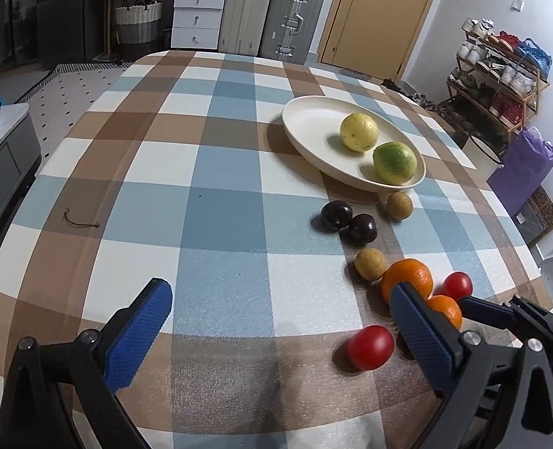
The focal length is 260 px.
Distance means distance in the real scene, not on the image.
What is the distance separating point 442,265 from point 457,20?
248.8 centimetres

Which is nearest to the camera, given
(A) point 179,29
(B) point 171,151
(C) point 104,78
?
(B) point 171,151

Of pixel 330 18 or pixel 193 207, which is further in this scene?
pixel 330 18

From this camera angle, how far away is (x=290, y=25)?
1377 millimetres

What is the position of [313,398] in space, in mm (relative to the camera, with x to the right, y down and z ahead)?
(23, 110, 137)

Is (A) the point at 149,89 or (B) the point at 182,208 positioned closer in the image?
(B) the point at 182,208

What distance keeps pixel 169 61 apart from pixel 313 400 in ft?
1.837

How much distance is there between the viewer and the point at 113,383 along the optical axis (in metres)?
0.059

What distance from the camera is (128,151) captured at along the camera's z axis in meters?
0.233

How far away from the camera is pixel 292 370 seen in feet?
0.482

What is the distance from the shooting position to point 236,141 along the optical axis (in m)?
0.279

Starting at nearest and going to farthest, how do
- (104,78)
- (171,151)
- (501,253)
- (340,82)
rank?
(171,151) → (501,253) → (340,82) → (104,78)

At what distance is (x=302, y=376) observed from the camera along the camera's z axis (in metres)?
0.145

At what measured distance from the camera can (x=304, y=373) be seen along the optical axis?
14.7 centimetres

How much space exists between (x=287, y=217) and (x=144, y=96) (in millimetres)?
276

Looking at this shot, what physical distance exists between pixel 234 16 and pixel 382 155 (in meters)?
1.706

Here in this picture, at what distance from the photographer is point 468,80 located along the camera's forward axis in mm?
1201

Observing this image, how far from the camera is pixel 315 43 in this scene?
75.60 inches

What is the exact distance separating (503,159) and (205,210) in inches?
62.93

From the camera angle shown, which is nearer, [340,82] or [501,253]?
[501,253]

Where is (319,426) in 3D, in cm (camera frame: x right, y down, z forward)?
(2.5, 12.5, 12.5)

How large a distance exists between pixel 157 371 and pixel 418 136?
512mm

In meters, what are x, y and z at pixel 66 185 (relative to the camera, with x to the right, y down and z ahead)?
(-0.199, -0.032, 0.187)
